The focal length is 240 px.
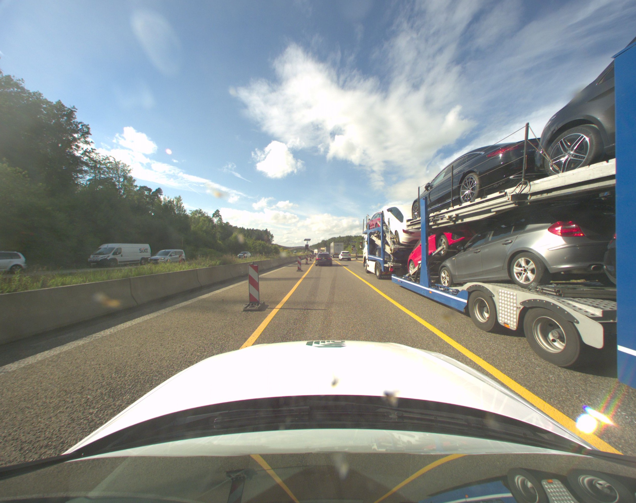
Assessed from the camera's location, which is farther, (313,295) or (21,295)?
(313,295)

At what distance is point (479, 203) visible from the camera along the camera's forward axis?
479 centimetres

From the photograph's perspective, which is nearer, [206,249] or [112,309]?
[112,309]

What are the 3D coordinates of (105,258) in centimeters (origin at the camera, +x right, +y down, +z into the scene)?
(-2101, 86, 2305)

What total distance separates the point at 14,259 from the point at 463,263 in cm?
2770

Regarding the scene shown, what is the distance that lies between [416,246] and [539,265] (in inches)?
273

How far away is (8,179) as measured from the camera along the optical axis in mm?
20565

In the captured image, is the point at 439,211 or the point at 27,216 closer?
the point at 439,211

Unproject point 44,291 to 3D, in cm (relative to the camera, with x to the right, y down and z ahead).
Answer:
(-559, 81, 479)

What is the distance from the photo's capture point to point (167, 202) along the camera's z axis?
70.7 metres

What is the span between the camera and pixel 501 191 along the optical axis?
4168 mm

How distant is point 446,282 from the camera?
6.60m

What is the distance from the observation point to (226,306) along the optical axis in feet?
20.8

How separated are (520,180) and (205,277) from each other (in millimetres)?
11457

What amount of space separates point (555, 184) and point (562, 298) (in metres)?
1.50

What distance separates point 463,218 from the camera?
5429 millimetres

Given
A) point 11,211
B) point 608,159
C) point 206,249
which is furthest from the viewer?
point 206,249

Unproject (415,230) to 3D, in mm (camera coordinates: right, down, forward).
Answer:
(3908, -797, 10024)

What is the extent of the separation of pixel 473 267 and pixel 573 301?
2418 mm

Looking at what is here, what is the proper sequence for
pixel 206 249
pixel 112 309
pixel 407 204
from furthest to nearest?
pixel 206 249, pixel 407 204, pixel 112 309

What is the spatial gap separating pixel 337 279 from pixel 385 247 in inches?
119

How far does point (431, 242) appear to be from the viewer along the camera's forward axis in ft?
22.1

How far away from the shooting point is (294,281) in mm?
12377
